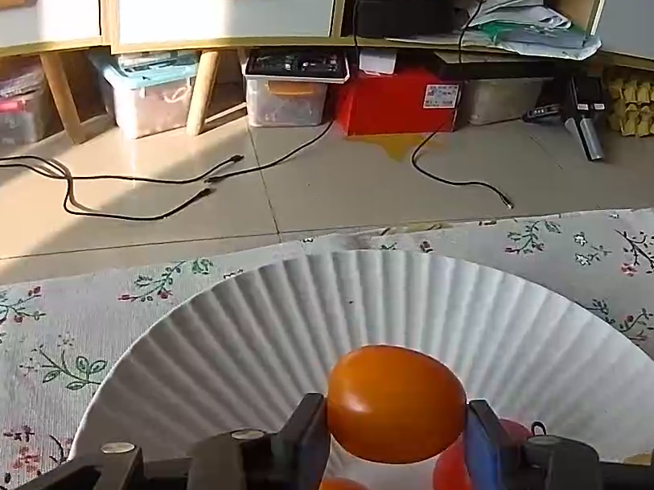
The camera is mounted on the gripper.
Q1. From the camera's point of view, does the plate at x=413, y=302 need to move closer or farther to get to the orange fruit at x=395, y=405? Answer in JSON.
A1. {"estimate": "closer"}

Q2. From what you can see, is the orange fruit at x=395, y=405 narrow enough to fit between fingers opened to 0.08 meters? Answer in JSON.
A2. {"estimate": true}

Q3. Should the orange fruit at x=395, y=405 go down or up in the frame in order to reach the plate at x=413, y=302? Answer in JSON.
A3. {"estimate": "up"}

